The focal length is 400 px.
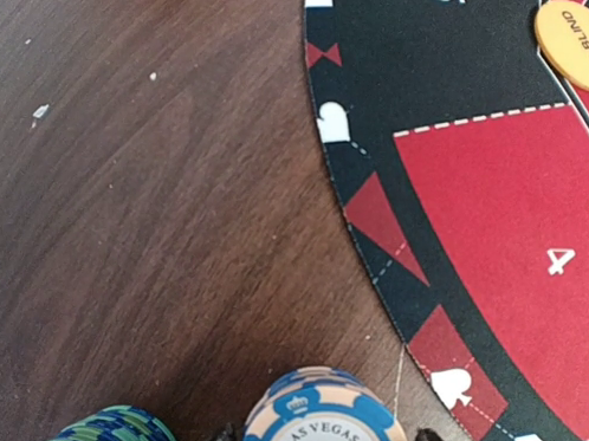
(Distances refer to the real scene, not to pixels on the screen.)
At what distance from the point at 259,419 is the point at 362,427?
2.3cm

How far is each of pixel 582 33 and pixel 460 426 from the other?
0.168m

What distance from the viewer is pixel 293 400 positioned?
3.24 inches

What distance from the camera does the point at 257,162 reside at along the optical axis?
0.133 metres

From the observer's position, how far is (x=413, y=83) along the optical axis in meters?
0.132

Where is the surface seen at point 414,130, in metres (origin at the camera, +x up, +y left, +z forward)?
(0.031, -0.040, 0.129)

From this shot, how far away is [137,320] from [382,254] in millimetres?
84

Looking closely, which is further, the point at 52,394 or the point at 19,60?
the point at 19,60

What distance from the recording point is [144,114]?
0.140m

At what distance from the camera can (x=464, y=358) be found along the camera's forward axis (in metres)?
0.113

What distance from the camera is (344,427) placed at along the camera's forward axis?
0.080m

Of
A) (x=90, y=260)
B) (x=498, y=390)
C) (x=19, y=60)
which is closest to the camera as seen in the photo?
(x=498, y=390)

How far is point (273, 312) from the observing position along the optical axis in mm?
123

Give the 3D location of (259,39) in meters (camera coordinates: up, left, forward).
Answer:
(0.070, 0.014, 0.143)

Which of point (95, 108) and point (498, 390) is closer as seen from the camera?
point (498, 390)

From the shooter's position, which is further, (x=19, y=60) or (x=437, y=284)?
(x=19, y=60)

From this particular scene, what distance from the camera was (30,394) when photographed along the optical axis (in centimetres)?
12.3

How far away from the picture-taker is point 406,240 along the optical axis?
12.2 cm

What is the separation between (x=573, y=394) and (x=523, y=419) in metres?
0.022

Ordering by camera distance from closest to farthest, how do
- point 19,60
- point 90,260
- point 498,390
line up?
point 498,390
point 90,260
point 19,60

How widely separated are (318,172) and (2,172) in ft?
0.445

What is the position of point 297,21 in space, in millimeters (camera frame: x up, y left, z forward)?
(78, 0, 143)

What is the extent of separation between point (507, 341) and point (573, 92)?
4.05 inches
